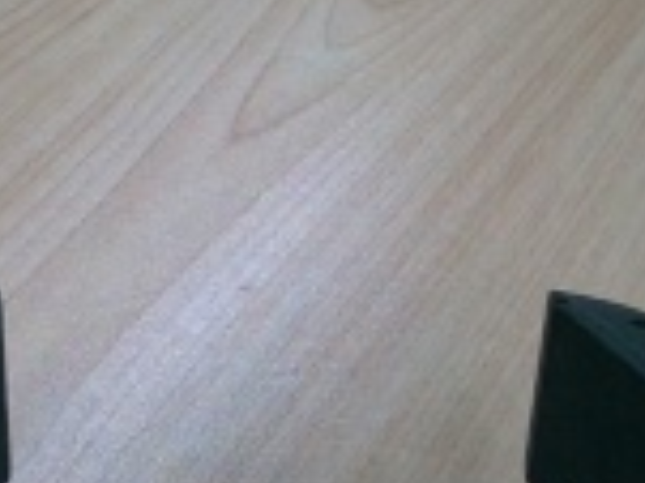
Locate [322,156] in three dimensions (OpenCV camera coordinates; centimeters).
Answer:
(-0.1, -1.5, 16.7)

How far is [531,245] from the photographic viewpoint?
0.514 feet

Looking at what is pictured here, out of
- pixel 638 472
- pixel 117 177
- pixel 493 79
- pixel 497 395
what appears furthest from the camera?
pixel 493 79

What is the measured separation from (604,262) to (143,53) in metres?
0.093

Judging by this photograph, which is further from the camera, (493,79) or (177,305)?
(493,79)

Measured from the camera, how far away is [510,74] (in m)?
0.183

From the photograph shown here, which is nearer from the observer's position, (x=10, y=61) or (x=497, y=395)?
(x=497, y=395)

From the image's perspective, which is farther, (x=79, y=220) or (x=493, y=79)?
(x=493, y=79)

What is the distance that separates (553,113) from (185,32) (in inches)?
2.82

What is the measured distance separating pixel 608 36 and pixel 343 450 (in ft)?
0.344

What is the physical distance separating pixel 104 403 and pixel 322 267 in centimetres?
4.2

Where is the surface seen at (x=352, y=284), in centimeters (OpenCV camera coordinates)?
(0.4, 0.7, 14.9)

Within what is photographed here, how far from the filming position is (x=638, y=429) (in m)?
0.084

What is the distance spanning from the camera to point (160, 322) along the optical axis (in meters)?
0.142

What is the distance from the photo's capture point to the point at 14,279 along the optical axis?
145mm

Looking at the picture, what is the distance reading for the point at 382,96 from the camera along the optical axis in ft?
0.583

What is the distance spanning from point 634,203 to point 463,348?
1.69 inches

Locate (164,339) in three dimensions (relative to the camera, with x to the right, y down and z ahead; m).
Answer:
(-0.024, 0.015, 0.140)

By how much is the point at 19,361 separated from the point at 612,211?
0.326ft

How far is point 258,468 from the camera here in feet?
0.418

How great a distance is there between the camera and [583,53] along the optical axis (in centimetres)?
18.8

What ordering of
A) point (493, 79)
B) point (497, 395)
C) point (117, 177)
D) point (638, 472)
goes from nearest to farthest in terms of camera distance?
point (638, 472)
point (497, 395)
point (117, 177)
point (493, 79)

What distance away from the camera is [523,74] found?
0.183 meters
